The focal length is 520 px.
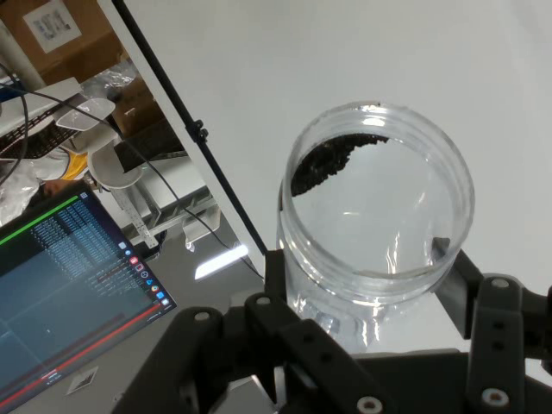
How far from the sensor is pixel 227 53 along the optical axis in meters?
1.098

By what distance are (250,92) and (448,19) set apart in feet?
1.385

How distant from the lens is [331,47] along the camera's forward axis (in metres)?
1.073

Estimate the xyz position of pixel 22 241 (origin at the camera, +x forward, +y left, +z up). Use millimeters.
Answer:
(1031, 497, -68)

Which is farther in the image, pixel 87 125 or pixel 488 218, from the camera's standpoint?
pixel 87 125

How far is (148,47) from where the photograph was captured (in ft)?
2.979

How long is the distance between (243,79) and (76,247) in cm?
48.9

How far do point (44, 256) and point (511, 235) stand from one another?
1.002 meters

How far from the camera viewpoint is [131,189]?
4082 mm

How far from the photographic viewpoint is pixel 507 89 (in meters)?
1.070

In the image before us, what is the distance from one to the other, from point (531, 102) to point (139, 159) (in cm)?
130.3

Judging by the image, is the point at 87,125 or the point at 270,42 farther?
the point at 87,125

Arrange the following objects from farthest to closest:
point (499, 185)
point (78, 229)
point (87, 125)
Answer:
point (87, 125), point (499, 185), point (78, 229)

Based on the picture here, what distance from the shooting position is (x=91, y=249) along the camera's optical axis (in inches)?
42.05

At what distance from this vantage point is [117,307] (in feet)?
3.680

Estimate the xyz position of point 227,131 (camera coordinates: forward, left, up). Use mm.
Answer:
(1159, 110, 167)

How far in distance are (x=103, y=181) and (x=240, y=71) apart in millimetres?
1561

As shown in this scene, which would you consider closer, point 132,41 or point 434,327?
point 132,41

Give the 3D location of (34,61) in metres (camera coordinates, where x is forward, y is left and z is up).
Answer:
(1.267, 0.583, 0.349)

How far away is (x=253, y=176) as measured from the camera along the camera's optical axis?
46.85 inches

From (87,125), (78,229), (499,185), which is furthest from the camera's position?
(87,125)

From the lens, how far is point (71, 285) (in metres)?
1.081

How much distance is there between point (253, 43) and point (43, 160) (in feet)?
4.942
